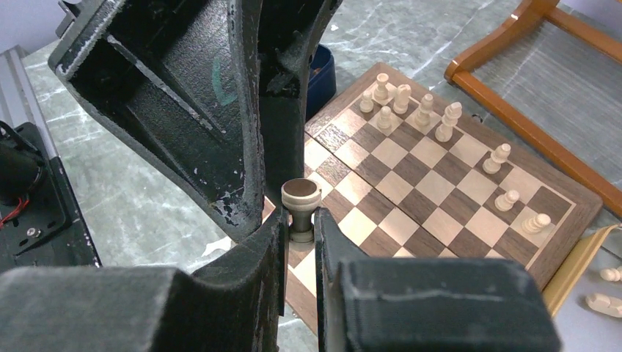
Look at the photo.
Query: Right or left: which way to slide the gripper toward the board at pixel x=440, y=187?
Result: Right!
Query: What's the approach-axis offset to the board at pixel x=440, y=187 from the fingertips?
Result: 12.3 centimeters or so.
